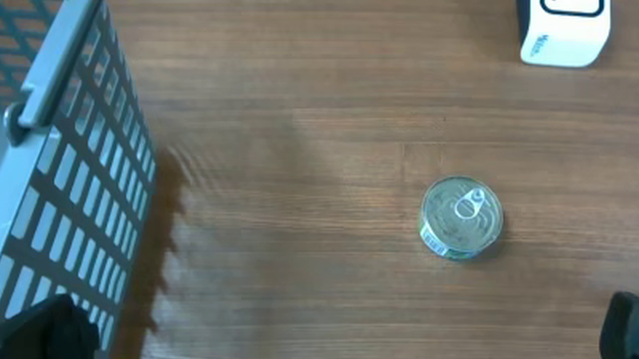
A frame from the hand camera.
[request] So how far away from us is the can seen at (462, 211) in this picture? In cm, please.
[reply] 48.4 cm
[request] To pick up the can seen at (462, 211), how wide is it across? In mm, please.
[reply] 76 mm
